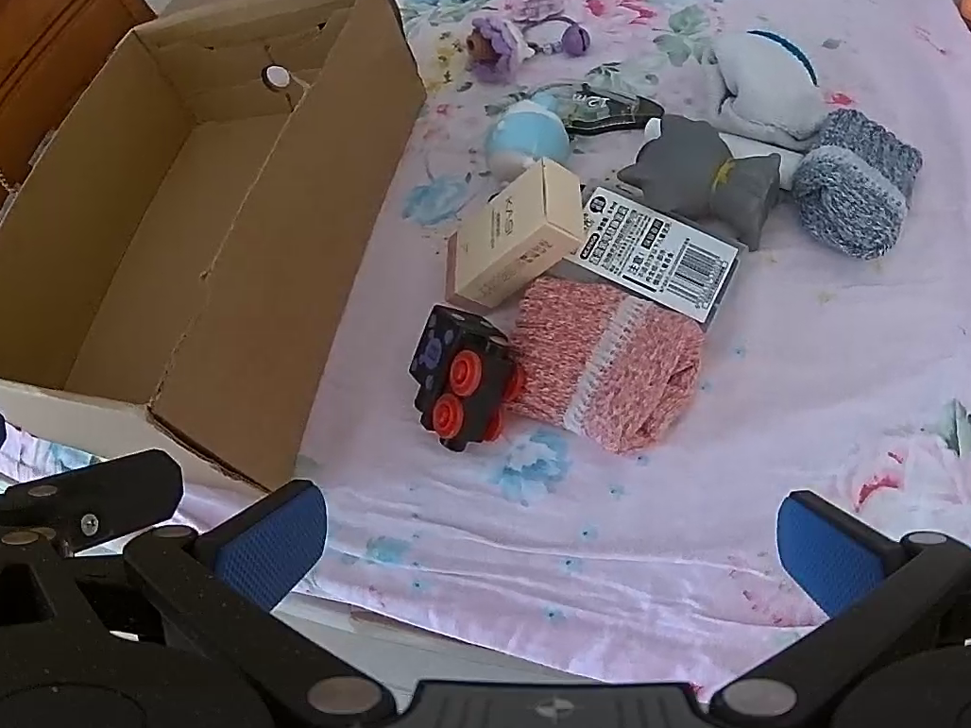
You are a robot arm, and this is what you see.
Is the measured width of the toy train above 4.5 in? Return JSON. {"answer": false}
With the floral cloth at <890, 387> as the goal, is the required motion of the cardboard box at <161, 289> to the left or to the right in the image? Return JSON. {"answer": "right"}
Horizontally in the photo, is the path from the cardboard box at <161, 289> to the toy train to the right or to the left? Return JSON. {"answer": "right"}
